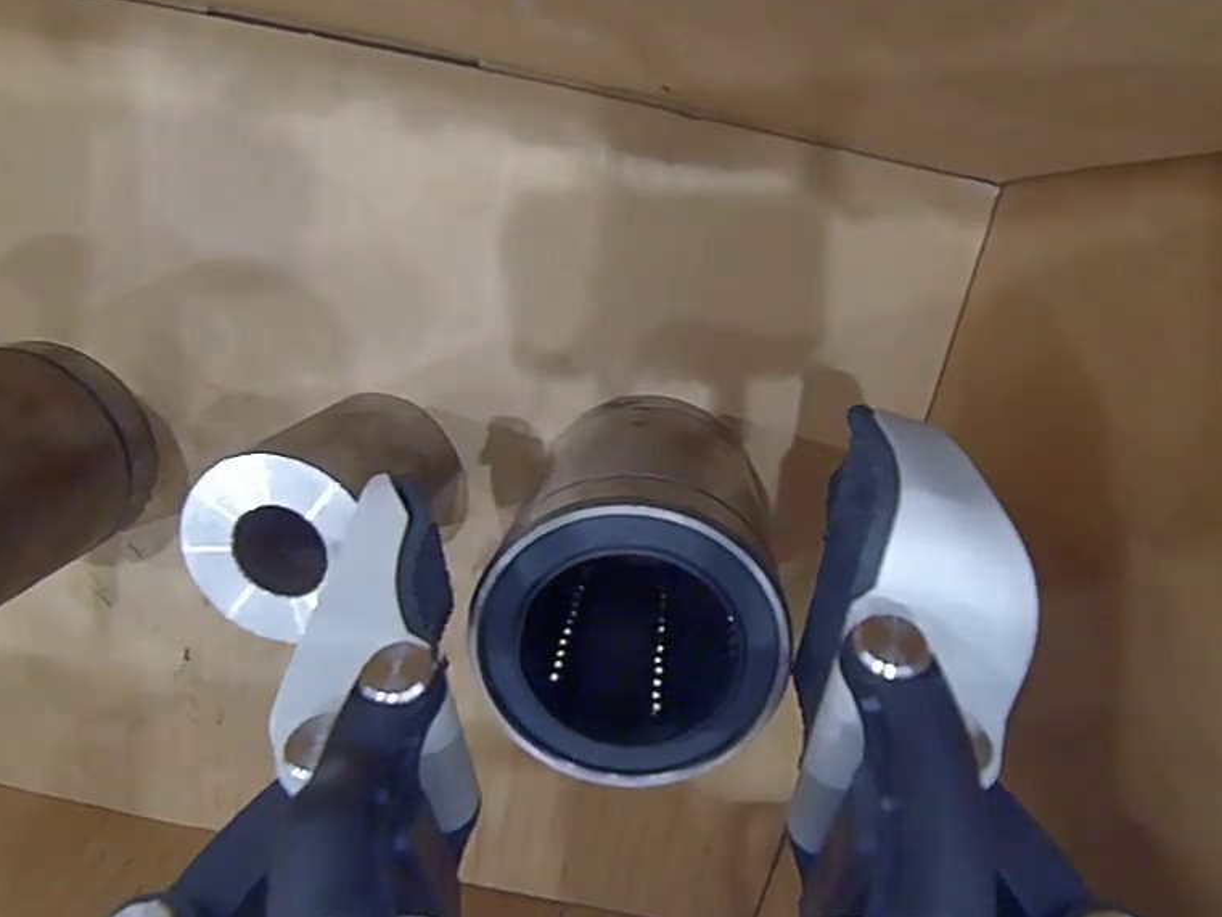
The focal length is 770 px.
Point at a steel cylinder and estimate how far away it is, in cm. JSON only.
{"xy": [262, 523], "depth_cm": 14.2}
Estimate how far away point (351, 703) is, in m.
0.086
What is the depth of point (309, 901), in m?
0.065
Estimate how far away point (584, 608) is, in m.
0.131
